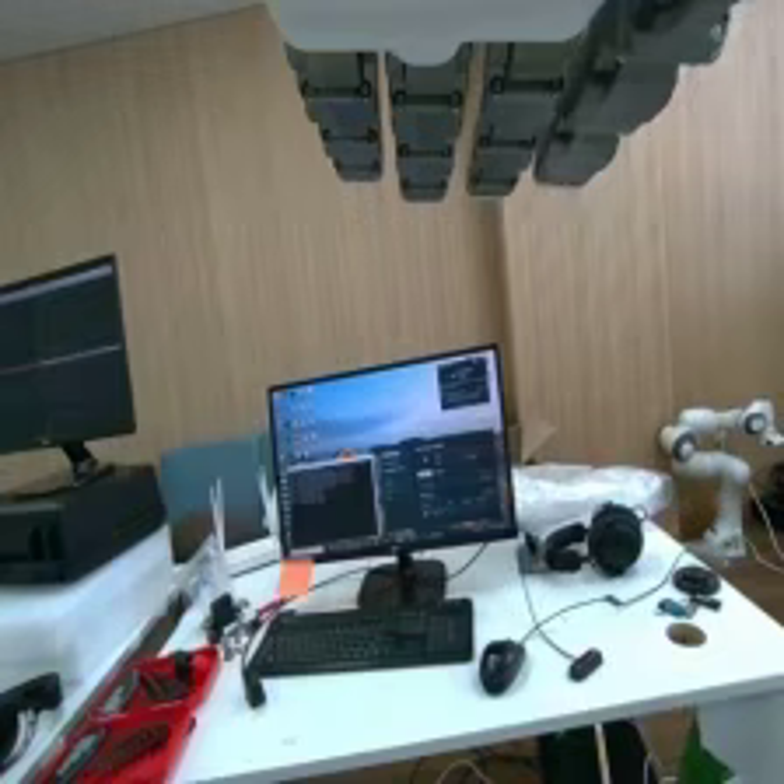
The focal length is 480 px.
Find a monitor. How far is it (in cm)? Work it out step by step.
Location: (404, 460)
Edge pixels: (276, 491), (510, 469)
Size in the image = √((510 - 276)² + (491 - 469)²) = 235 px
Physical size ≈ 53.6 cm
Depth = focal length × physical size / size in the image = 480 × 53.6 / 235 = 109.5 cm
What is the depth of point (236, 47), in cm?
265.7
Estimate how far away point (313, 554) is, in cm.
110.8
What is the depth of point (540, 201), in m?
2.441
